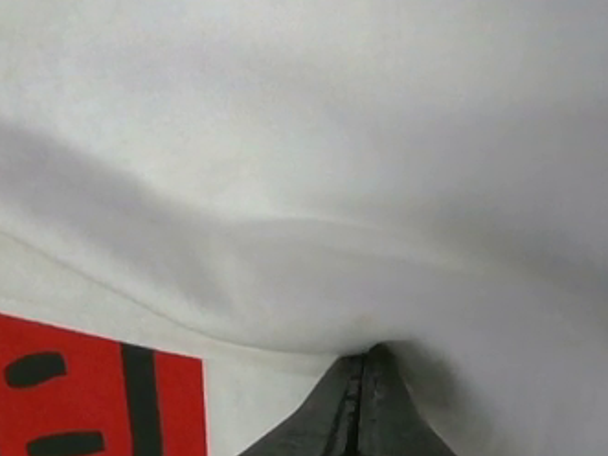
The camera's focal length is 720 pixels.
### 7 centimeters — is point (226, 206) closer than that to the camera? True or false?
false

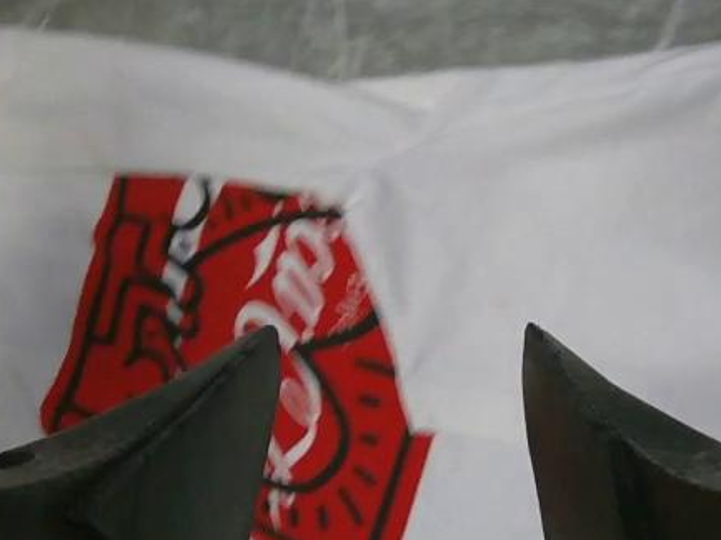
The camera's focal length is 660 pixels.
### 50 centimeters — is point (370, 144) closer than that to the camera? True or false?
true

